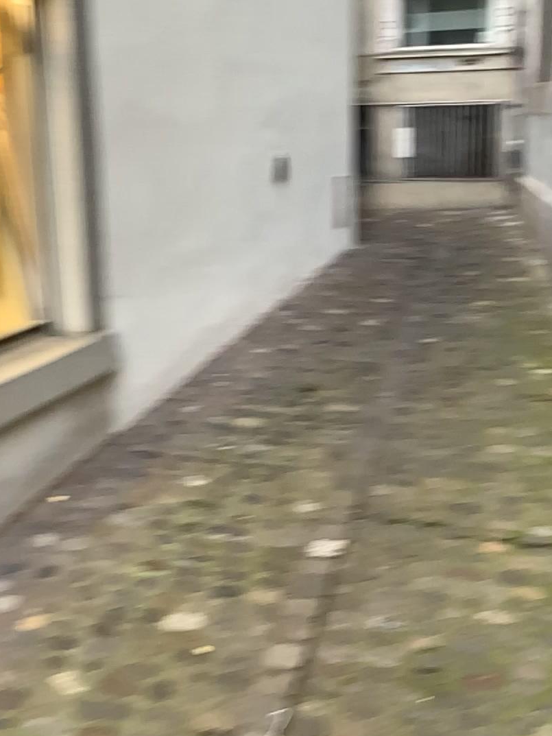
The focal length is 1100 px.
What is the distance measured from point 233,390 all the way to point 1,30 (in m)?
1.59

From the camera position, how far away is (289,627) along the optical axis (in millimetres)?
2668

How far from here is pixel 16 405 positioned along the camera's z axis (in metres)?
3.31

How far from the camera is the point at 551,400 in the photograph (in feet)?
13.5

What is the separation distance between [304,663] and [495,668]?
1.39 feet

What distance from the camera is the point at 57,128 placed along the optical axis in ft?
11.7

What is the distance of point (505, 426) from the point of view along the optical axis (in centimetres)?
387

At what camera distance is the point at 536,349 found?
4.68 metres

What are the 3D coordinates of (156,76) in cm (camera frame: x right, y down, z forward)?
(-47, -113, 422)

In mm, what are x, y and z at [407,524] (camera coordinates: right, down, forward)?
(376, 444, 3170)

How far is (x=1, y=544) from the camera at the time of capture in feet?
10.0

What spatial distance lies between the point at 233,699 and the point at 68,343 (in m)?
1.59

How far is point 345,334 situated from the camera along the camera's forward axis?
194 inches

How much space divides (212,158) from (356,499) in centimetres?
202

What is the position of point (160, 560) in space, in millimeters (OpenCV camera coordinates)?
(-309, 516, 2977)

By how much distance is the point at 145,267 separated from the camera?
13.8 feet
